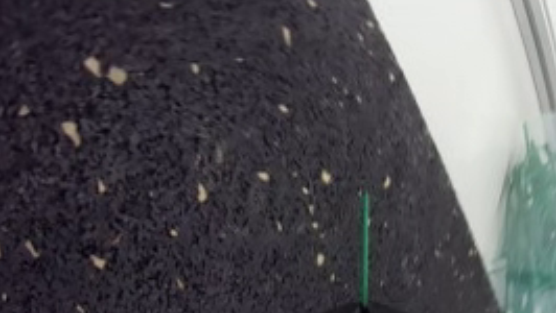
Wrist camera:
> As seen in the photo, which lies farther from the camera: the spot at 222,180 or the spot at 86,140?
The spot at 222,180
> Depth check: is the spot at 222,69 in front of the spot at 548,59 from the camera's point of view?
Yes
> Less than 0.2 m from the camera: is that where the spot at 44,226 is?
Yes
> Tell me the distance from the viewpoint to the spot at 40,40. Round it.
Around 0.12 m
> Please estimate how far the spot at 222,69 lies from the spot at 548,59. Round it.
Around 0.56 m
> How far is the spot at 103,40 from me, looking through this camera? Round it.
Around 0.13 m
